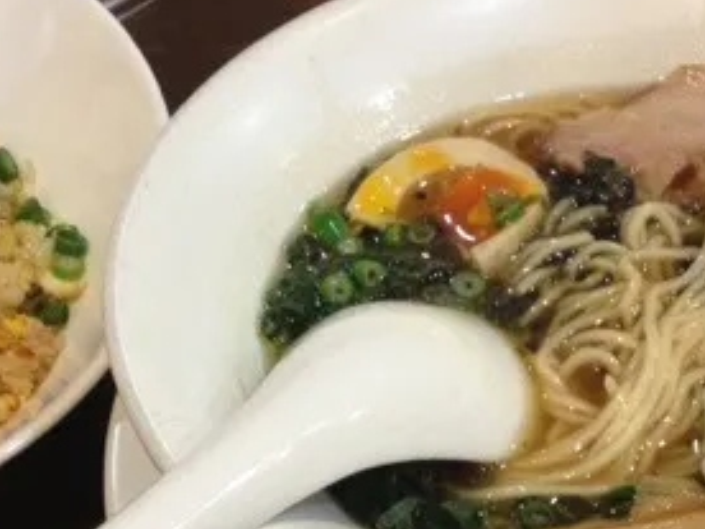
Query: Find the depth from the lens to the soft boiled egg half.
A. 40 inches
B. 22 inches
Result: B.
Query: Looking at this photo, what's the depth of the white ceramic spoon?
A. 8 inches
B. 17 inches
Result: B.
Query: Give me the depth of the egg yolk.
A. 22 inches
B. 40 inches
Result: A.
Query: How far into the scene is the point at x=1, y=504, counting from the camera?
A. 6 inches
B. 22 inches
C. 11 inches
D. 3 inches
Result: B.
